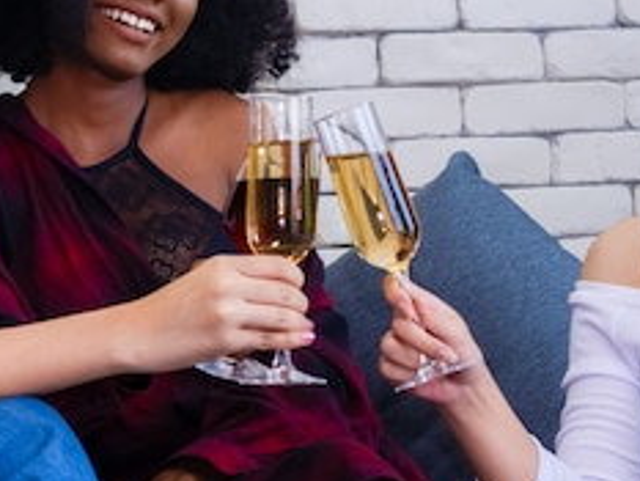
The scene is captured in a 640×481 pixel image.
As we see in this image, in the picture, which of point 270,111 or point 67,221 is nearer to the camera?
point 270,111

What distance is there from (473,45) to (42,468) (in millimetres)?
1747

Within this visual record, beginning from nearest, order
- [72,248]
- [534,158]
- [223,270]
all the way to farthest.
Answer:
[223,270] < [72,248] < [534,158]

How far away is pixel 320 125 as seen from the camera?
1888 millimetres

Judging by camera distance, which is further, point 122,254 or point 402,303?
point 122,254

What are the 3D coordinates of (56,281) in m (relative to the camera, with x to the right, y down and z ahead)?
(-0.28, 0.04, 2.35)

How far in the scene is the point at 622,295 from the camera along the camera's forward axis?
2.15 m

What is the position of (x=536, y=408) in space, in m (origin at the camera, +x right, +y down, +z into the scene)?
(0.25, 0.19, 2.49)

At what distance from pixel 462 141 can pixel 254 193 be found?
5.02 feet

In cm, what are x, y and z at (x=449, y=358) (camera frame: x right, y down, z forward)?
(11, 10, 193)

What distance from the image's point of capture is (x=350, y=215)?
6.18 ft

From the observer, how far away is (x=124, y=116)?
251 cm

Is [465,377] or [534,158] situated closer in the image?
[465,377]

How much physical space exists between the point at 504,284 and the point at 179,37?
1.62 ft

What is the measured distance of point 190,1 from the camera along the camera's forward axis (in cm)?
246

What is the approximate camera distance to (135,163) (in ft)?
8.10

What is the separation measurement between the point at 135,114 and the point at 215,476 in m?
0.50

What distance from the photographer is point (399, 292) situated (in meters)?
1.93

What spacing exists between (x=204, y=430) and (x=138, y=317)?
45cm

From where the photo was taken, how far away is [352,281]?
279 centimetres

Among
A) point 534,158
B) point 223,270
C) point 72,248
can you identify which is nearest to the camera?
point 223,270

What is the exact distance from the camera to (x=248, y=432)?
229 centimetres

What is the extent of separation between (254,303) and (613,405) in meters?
0.45
